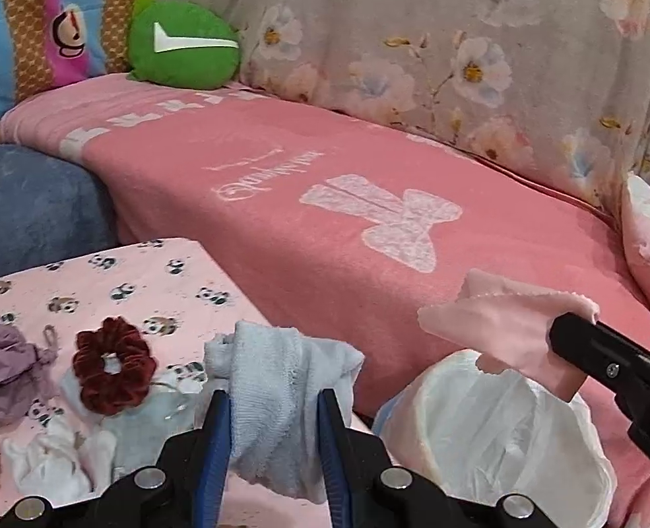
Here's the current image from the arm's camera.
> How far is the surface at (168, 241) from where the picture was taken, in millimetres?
511
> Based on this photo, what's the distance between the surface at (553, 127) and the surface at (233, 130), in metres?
0.758
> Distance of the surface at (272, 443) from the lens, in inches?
4.5
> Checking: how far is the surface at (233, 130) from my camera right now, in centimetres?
78.2
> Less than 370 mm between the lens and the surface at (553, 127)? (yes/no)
no
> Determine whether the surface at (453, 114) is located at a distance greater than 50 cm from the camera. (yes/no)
yes
